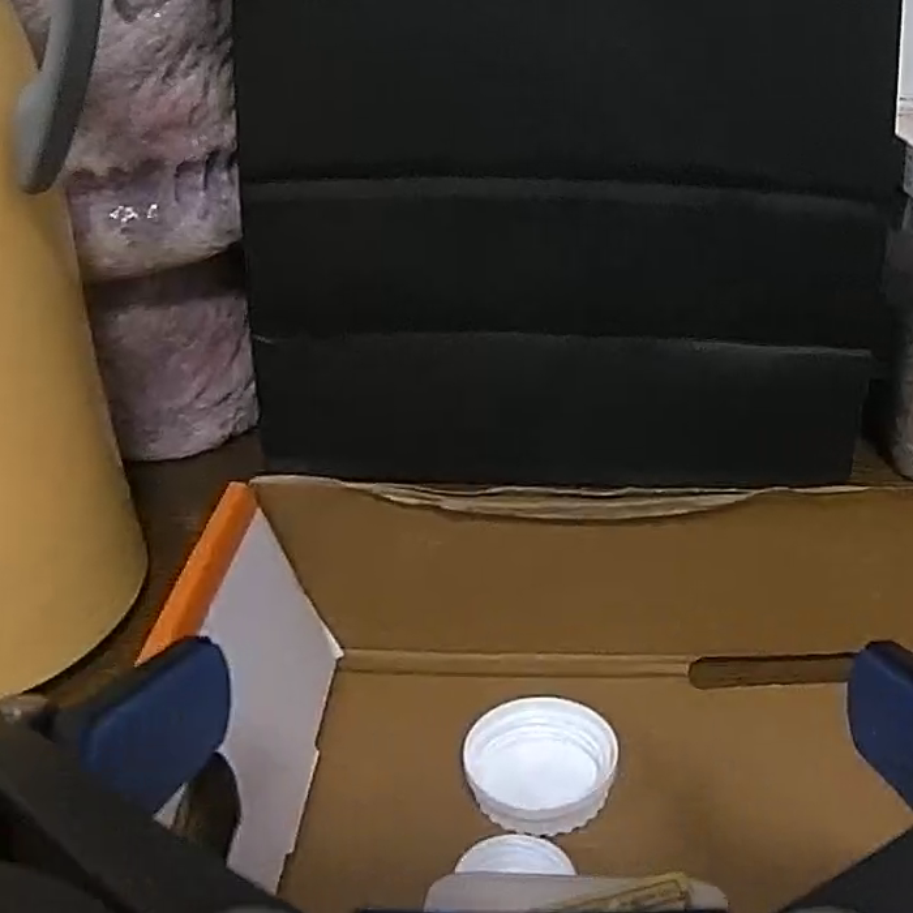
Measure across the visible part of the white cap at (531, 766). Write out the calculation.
Actual span ≈ 4.1 cm
Opposite edges: (464, 766), (616, 766)
Span in pixels = 616 - 464 = 152 px
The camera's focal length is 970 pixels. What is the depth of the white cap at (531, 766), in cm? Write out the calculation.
Depth = focal length · actual span / span in pixels = 970 · 4.1 / 152 = 26.2 cm
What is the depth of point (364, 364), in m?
0.40
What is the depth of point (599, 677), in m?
0.30
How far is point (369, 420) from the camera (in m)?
0.41
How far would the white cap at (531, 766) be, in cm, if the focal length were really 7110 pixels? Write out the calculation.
Depth = focal length · actual span / span in pixels = 7110 · 4.1 / 152 = 191.8 cm
